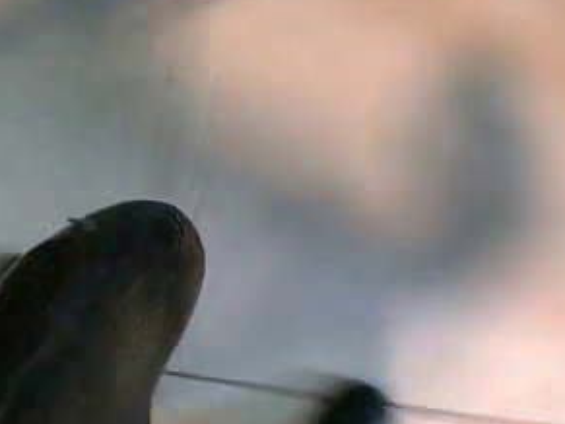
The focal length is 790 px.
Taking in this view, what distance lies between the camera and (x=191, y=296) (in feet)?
0.34

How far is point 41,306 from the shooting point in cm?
7.3

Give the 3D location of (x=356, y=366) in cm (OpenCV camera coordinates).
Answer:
(6.1, 12.4, 63.9)

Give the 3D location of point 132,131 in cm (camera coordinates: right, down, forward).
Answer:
(-14.4, -7.9, 77.0)

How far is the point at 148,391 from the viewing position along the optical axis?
90 millimetres

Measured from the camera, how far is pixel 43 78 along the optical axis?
0.82 m

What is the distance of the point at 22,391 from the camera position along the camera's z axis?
6.6cm

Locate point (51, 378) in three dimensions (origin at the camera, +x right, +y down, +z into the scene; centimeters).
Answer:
(-1.9, 1.4, 6.8)

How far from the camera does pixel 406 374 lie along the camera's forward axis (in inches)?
24.84

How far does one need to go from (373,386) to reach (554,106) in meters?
0.30

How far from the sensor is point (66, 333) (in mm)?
71

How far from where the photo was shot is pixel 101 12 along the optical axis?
83.3 cm

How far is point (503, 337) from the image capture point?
0.62 metres
